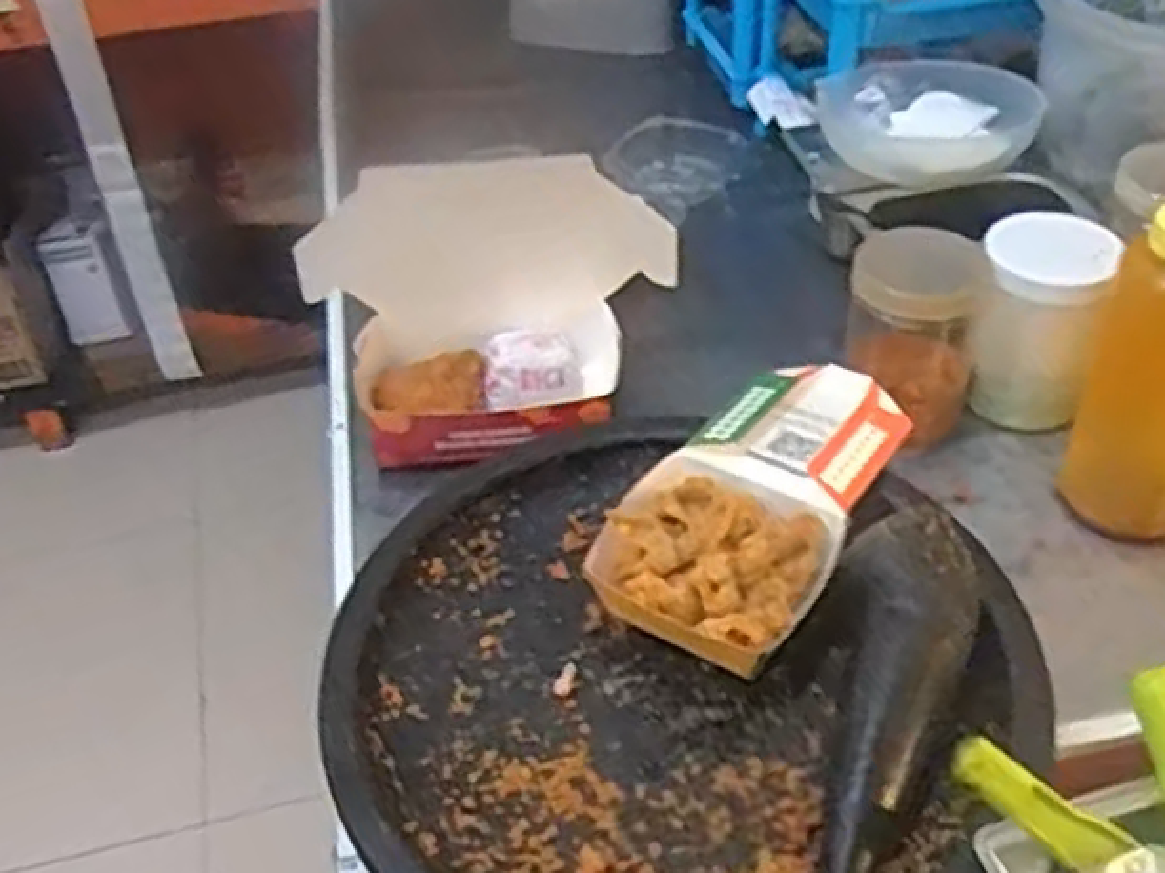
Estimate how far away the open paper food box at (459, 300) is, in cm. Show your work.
Edges: (296, 273), (679, 273)
Physical span ≈ 26.6 cm
Span in pixels = 679 - 296 = 383 px
Focal length ≈ 1170 px
Depth = focal length · physical span / span in pixels = 1170 · 26.6 / 383 = 81.3 cm
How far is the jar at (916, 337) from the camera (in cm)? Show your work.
Edges: (945, 230), (904, 448)
Physical span ≈ 15.5 cm
Span in pixels = √((945 - 904)² + (448 - 230)²) = 222 px
Depth = focal length · physical span / span in pixels = 1170 · 15.5 / 222 = 81.7 cm
